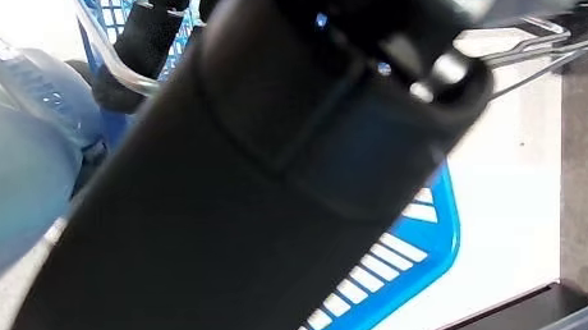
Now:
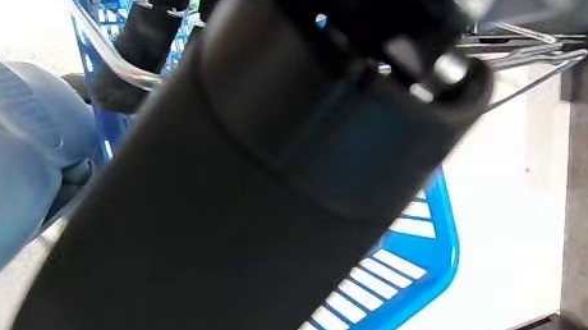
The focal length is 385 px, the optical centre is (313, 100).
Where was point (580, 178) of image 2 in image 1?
[574, 149]
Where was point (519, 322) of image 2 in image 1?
[520, 292]
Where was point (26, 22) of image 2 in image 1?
[27, 9]
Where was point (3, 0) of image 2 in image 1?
out of view
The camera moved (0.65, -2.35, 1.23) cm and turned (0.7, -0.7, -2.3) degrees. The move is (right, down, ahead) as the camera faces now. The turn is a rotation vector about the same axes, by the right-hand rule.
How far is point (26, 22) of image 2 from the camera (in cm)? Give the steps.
In image 1: (27, 9)
Lens distortion: small
With the camera's turn undone = (27, 9) rotated by (-0.7, 0.7, 2.3) degrees = (39, 4)
Shift in y = 4 − 22 = -18 px
Pixels from centre = 4 − 100 = -96 px
Depth = (focal length × move down − pixels from centre × move ahead) ÷ shift = (385 × (-2.35) − (-96) × 1.23) ÷ (-18) = (-904.75 − (-118.08)) ÷ (-18) = -786.67 ÷ (-18) = 43.7 cm
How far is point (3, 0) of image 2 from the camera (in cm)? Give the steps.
In image 1: out of view, so can't triangulate
Depth ≈ 42.2 cm
